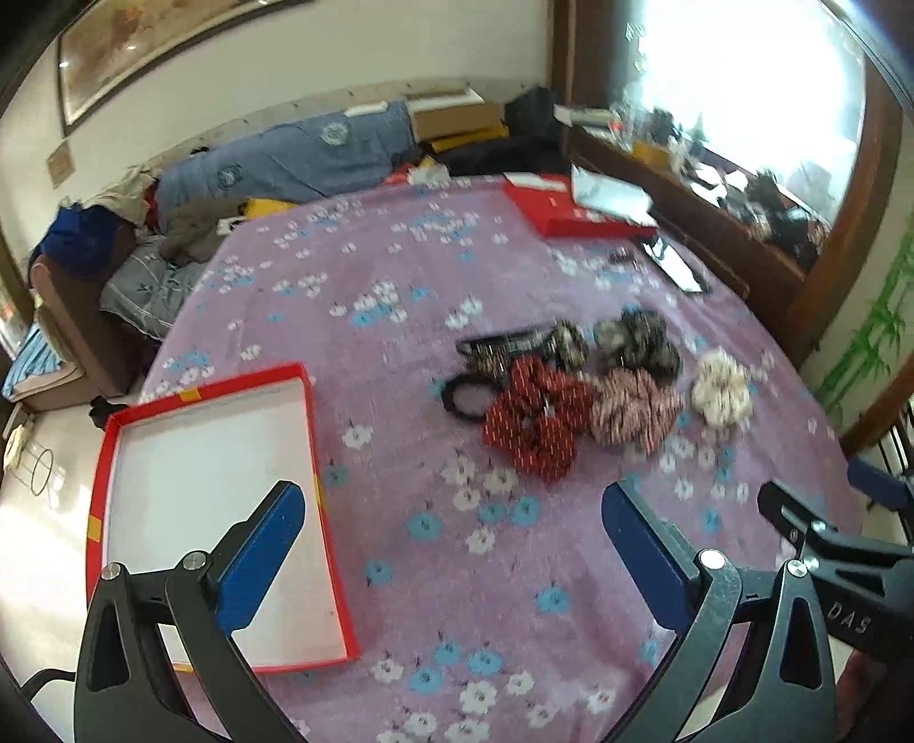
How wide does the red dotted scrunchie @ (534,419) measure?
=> approx. 70 mm
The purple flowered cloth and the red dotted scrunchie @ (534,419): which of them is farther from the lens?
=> the red dotted scrunchie
